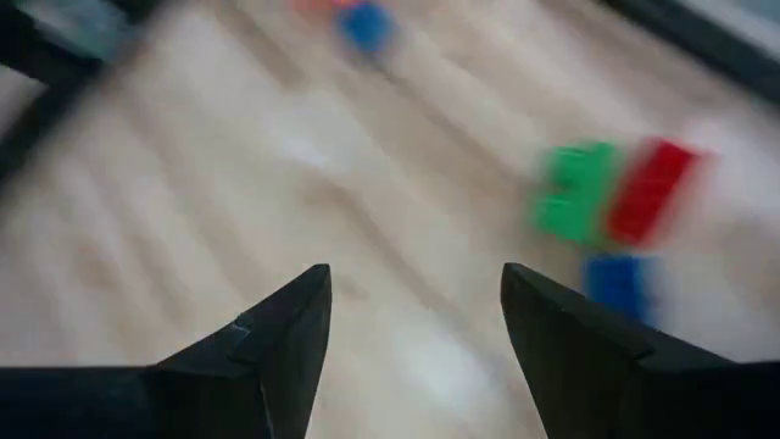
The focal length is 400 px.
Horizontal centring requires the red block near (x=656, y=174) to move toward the left.
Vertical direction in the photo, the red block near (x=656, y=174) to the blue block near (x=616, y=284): down.
